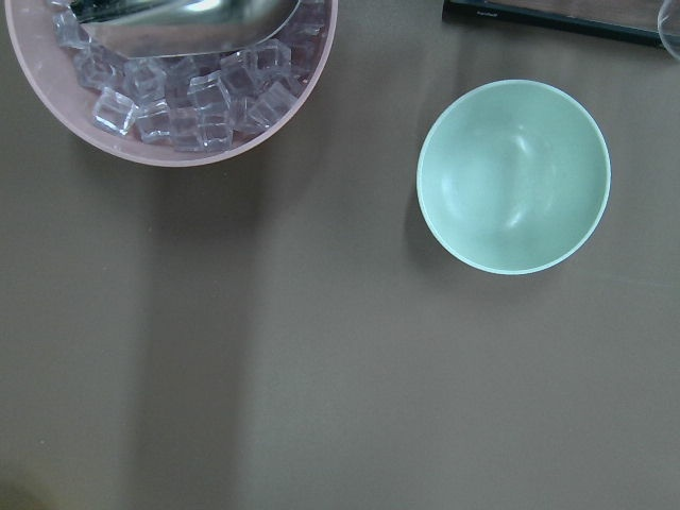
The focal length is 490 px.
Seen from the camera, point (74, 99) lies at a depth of 32.5 cm.
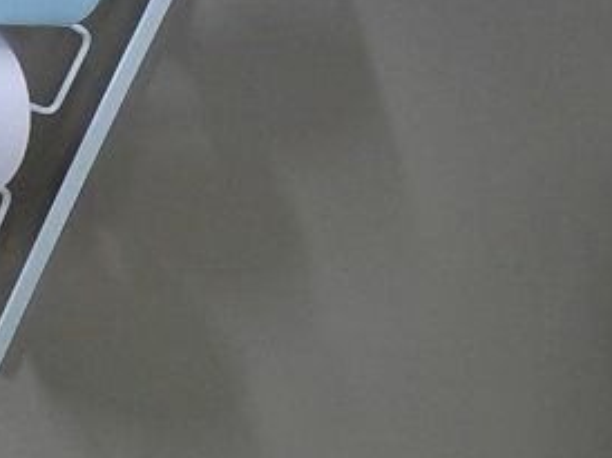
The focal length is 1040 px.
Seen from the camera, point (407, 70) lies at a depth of 47.6 cm.
